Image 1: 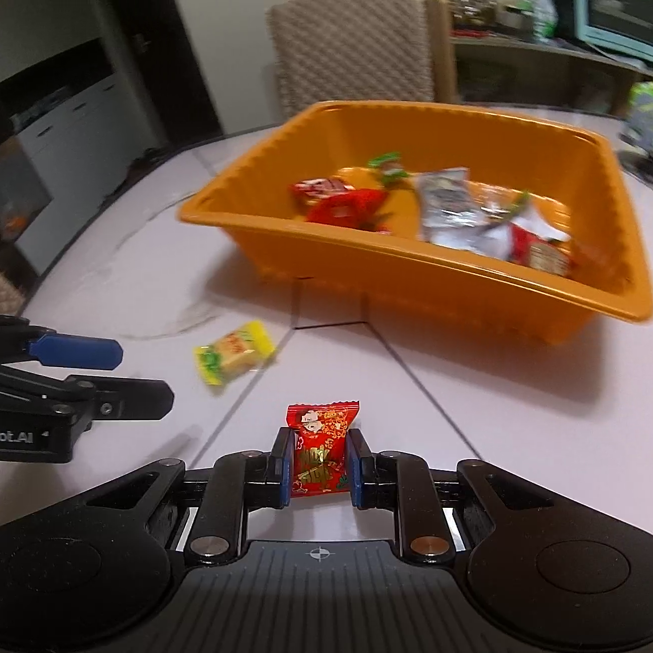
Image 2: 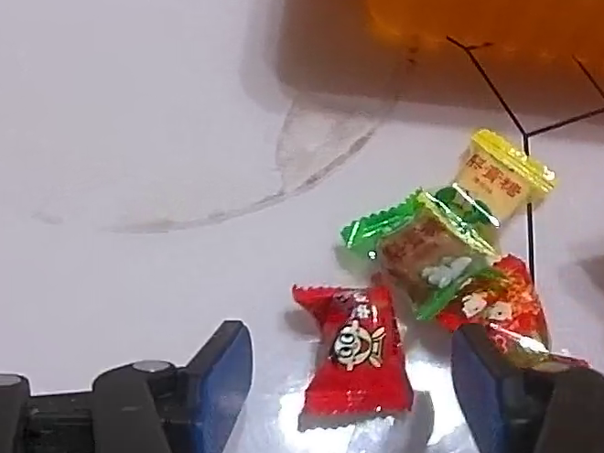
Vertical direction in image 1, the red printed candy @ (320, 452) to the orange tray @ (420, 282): up.
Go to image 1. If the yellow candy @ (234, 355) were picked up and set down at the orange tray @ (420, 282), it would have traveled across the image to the right.
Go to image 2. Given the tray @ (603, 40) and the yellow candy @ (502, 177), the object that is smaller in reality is the yellow candy.
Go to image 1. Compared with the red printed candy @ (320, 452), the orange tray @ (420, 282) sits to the right in the photo.
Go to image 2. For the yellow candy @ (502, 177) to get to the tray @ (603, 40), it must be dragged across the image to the right.
